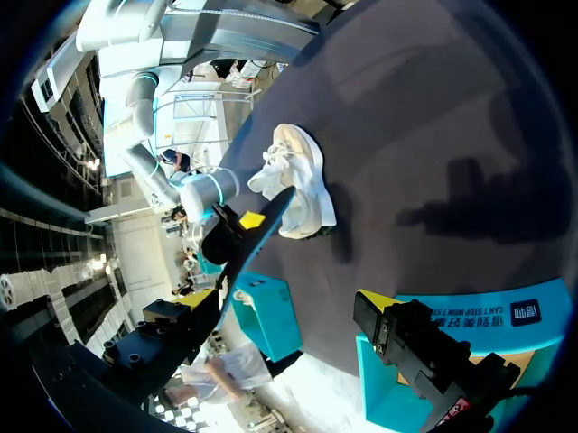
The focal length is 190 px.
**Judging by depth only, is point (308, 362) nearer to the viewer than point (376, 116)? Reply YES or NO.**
NO

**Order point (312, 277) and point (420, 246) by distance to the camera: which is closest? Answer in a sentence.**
Point (312, 277) and point (420, 246) differ in depth, and the closer of them is point (420, 246).

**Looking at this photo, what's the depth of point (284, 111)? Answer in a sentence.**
The depth of point (284, 111) is 0.489 m.

